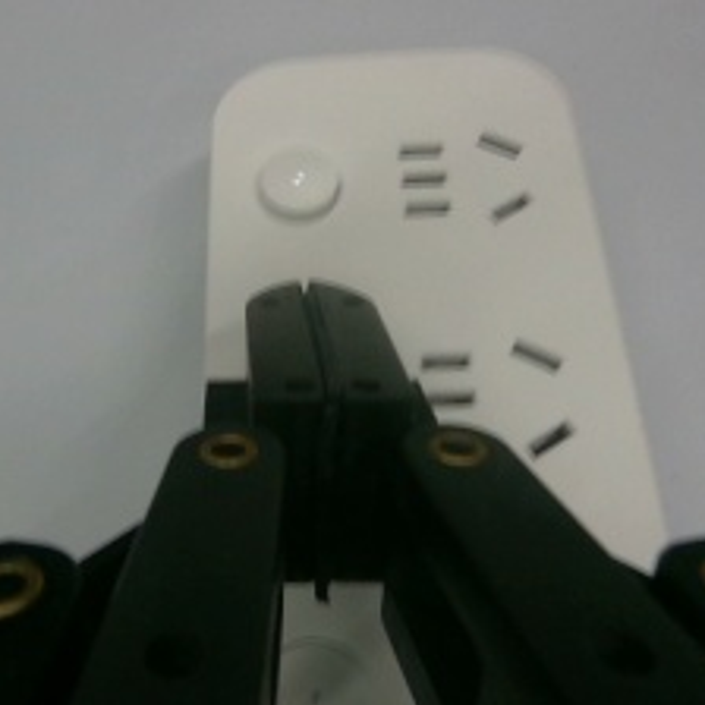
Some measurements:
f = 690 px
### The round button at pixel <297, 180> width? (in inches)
~0.6 inches

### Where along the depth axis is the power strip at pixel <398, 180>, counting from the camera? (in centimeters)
~12.6 centimeters

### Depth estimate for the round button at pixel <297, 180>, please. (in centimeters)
~12.6 centimeters

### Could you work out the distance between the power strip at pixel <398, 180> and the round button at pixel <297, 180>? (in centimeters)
~1.9 centimeters

